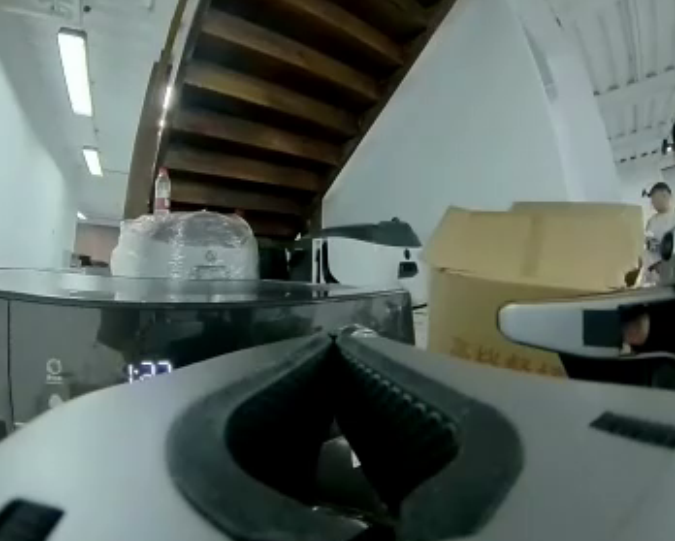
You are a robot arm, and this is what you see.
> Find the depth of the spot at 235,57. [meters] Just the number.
1.163
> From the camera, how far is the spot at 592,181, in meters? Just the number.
1.580
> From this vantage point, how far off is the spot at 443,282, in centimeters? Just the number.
83.6
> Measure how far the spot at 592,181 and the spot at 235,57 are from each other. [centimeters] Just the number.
238.0
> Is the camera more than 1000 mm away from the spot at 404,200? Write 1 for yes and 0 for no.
1
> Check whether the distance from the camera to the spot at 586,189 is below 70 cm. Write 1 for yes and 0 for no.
0
